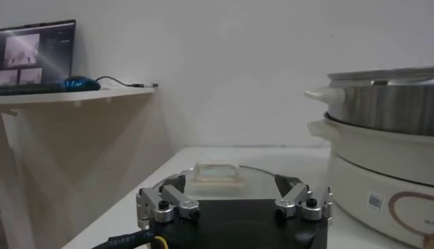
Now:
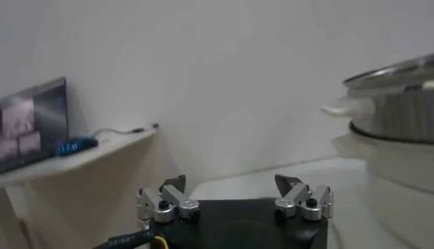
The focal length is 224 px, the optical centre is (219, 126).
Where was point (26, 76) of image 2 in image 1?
[35, 9]
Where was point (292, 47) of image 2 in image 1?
[297, 39]
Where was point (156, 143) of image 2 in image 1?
[153, 101]
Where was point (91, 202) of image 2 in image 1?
[80, 145]
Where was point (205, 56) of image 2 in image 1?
[215, 29]
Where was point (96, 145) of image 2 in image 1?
[98, 89]
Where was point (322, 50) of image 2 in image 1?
[323, 47]
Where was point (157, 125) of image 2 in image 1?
[157, 85]
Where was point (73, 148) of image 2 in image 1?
[77, 85]
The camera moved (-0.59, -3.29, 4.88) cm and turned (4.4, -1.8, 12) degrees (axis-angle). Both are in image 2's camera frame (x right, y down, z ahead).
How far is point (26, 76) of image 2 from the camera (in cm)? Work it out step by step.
Same point in image 1: (35, 9)
Lens distortion: small
With the camera's turn undone = (35, 9) rotated by (-4.4, 1.8, -12) degrees = (34, 70)
Shift in x = 34 - 26 = 8 px, too small to triangulate
Depth ≈ 82.1 cm
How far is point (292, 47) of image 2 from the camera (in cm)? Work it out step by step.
Same point in image 1: (297, 39)
Lens distortion: small
With the camera's turn undone = (297, 39) rotated by (-4.4, 1.8, -12) degrees = (285, 43)
Shift in x = 285 - 292 = -7 px, too small to triangulate
Depth ≈ 61.7 cm
